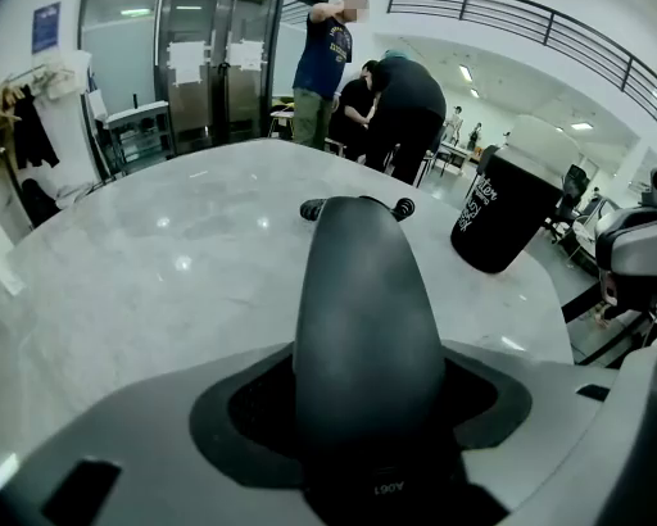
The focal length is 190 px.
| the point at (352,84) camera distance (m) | 1.385 |
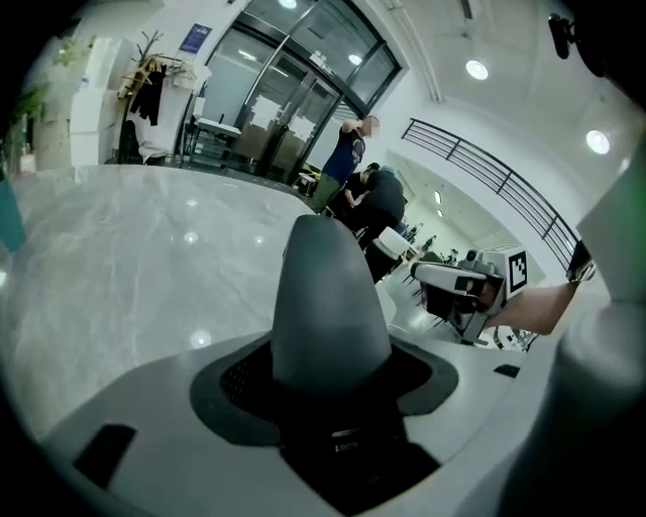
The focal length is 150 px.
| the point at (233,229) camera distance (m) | 0.297 |
